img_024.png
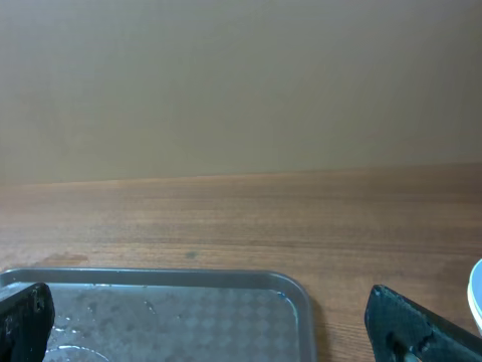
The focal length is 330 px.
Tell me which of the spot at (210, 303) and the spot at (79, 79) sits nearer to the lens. The spot at (210, 303)
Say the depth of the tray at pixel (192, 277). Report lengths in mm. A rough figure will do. Around 369 mm
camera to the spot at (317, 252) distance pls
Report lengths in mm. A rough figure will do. Around 406 mm
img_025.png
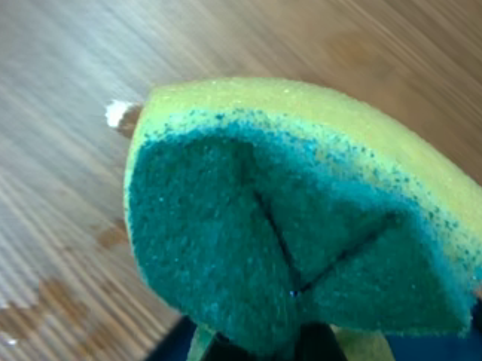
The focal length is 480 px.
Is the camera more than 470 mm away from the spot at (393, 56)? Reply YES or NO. NO
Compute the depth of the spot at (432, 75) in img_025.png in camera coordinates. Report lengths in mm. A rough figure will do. Around 318 mm
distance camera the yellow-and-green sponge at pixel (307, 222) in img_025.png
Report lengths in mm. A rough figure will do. Around 75 mm
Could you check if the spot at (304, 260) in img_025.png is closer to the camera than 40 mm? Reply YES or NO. NO
